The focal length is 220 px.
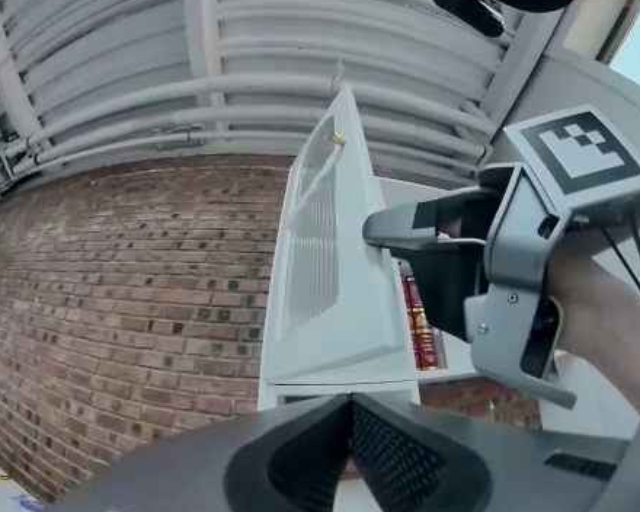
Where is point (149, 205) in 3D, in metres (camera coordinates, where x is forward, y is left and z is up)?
(1.023, 0.898, 0.281)

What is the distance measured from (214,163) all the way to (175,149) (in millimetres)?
412

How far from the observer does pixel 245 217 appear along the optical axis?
99.1 cm

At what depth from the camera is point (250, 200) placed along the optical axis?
106.2 centimetres

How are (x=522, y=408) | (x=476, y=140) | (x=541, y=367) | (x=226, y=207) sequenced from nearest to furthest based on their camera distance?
(x=541, y=367) → (x=522, y=408) → (x=226, y=207) → (x=476, y=140)

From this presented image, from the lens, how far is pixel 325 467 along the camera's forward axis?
7.1 centimetres

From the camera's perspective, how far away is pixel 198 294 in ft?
2.481

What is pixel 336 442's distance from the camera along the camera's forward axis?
0.082 metres

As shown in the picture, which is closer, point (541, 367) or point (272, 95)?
point (541, 367)

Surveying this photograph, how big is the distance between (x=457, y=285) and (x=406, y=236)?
50mm

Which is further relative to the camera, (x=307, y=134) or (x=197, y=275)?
(x=307, y=134)

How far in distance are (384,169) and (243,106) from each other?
0.899m

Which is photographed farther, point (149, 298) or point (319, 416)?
point (149, 298)

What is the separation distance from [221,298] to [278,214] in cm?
45.8

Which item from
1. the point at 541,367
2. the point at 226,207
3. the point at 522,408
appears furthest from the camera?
the point at 226,207

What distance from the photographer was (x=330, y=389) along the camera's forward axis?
0.342 meters

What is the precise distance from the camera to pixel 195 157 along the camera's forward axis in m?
1.293

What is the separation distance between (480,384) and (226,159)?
172.6 centimetres

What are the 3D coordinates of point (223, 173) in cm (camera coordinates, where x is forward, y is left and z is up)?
(118.7, 54.5, 46.7)

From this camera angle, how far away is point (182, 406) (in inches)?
20.92

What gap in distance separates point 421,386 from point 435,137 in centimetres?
127.5

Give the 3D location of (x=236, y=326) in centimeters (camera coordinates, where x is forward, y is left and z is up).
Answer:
(69.6, 28.4, -23.0)

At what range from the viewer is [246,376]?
1.984ft
